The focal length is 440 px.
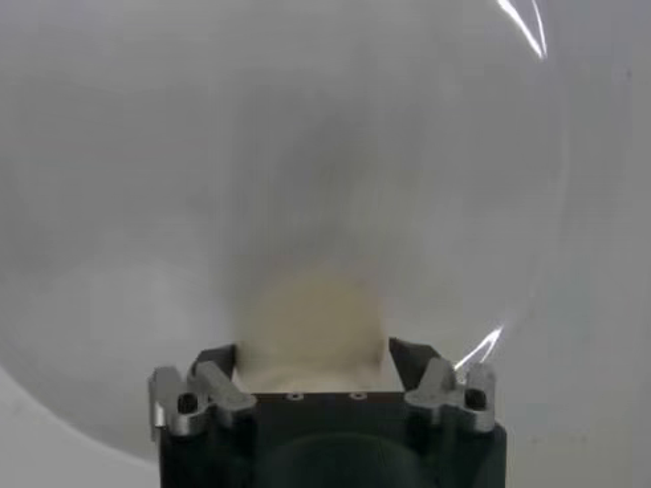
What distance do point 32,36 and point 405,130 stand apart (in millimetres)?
181

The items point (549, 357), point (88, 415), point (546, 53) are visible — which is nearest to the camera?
point (88, 415)

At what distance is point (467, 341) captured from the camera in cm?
27.0

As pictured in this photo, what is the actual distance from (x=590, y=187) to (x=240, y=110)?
0.221 meters

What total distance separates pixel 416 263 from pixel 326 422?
0.128m

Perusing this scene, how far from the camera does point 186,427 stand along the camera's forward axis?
0.137 m

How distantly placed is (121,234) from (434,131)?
17.1cm

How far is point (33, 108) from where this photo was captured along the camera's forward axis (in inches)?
7.31

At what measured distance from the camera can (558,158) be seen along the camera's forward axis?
0.266m

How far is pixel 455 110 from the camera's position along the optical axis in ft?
0.798

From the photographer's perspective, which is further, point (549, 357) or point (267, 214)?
point (549, 357)

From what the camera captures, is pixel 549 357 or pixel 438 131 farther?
pixel 549 357

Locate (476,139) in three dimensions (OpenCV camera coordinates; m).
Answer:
(0.083, -0.058, 0.249)

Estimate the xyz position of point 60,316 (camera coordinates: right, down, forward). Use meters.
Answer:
(-0.128, 0.035, 0.201)

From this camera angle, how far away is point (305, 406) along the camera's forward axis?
0.154m

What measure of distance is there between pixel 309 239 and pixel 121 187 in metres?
0.097

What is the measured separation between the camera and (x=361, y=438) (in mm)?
137

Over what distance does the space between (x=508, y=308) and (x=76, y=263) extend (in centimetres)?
24.5

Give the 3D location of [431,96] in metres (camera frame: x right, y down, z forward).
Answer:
(0.056, -0.079, 0.239)

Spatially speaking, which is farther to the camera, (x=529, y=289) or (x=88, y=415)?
(x=529, y=289)

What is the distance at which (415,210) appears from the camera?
0.247m

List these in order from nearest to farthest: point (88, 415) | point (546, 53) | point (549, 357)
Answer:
1. point (88, 415)
2. point (546, 53)
3. point (549, 357)

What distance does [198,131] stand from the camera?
209 millimetres
